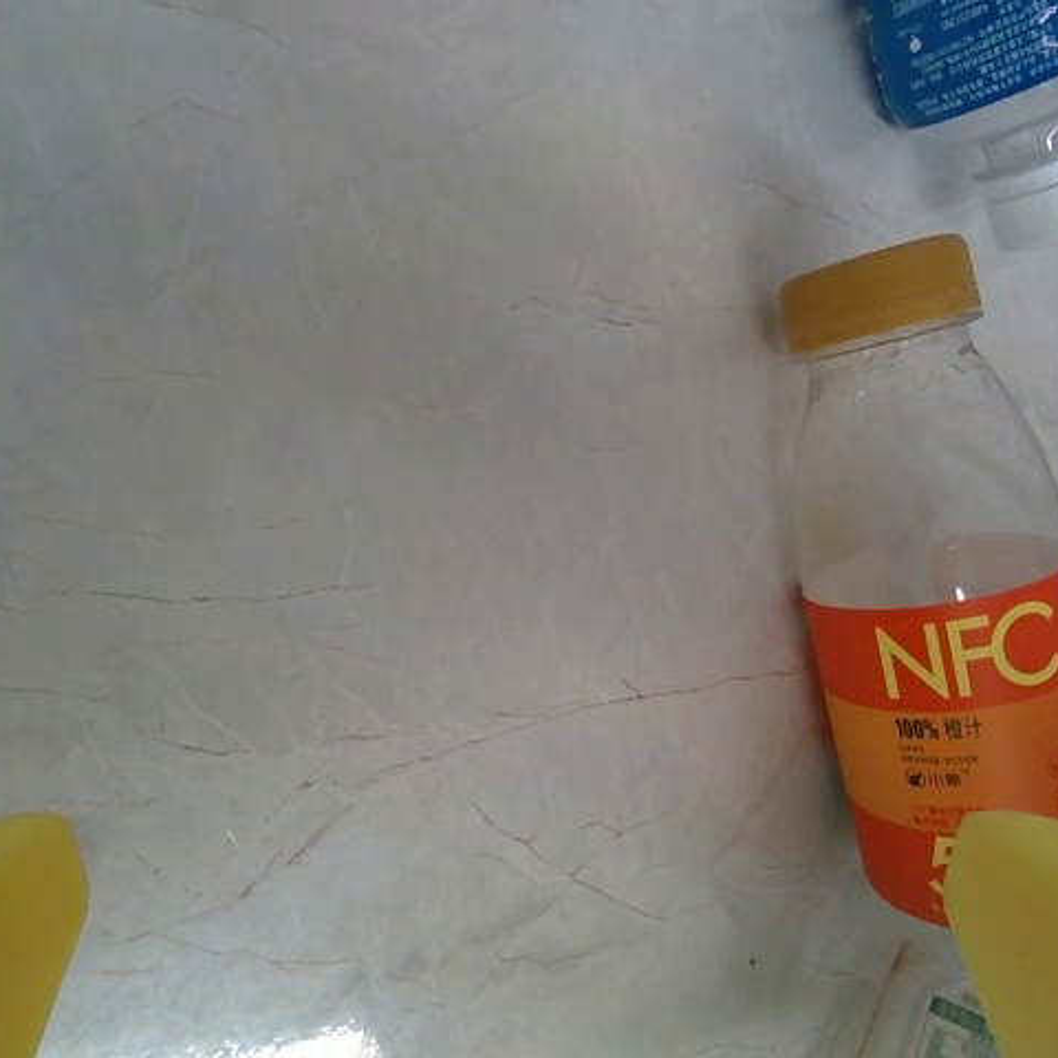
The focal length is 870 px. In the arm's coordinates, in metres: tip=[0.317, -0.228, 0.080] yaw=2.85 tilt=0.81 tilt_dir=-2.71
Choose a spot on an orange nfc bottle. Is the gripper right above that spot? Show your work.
Orange nfc bottle: at (953, 684)
Going straight down, the gripper lands at: (286, 764)
Error right in the picture: about 0.130 m
Error up in the picture: about 0.005 m
Picture right, in the arm's axes = (cos(yaw), sin(yaw)) = (cos(2.85), sin(2.85)) = (-0.958, 0.287)
Picture up, in the arm's axes = (-sin(yaw), cos(yaw)) = (-0.287, -0.958)
Move = error right * picture right + error up * picture up = 0.130 * (-0.958, 0.287) + 0.005 * (-0.287, -0.958) = (-0.126, 0.033) m
Target = tip + move = (0.317, -0.228) + (-0.126, 0.033) = (0.191, -0.195) m
Length of the move = sqrt((-0.126)^2 + 0.033^2) = 0.130 m
Lined up (within 0.02 m)? 0.130 >= 0.02, so no
